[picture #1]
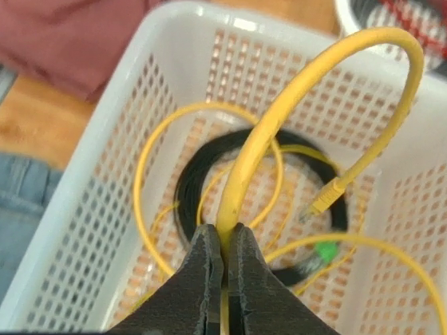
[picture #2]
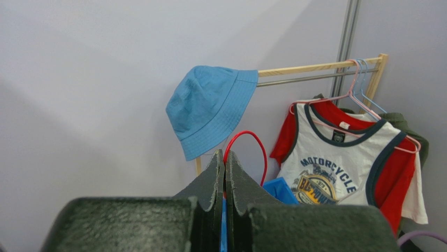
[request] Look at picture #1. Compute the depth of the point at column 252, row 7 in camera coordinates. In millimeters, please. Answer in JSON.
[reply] {"value_mm": 521}
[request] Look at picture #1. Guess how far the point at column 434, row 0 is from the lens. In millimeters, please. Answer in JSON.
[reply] {"value_mm": 521}
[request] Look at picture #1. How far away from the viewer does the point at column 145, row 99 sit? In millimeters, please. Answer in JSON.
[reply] {"value_mm": 400}
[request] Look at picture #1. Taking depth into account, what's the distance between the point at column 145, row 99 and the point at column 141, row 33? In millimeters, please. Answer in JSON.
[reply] {"value_mm": 50}
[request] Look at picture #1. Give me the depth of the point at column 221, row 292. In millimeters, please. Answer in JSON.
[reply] {"value_mm": 100}
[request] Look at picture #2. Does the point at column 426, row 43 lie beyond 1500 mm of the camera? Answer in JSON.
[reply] {"value": false}
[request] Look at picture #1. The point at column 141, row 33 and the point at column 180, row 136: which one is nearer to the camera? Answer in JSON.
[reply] {"value": "point at column 141, row 33"}
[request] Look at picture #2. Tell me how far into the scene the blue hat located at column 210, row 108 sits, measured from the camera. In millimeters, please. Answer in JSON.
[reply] {"value_mm": 496}
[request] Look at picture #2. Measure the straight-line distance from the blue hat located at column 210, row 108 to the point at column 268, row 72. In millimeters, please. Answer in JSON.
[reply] {"value_mm": 177}
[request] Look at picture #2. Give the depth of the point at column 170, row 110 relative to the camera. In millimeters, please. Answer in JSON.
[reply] {"value_mm": 511}
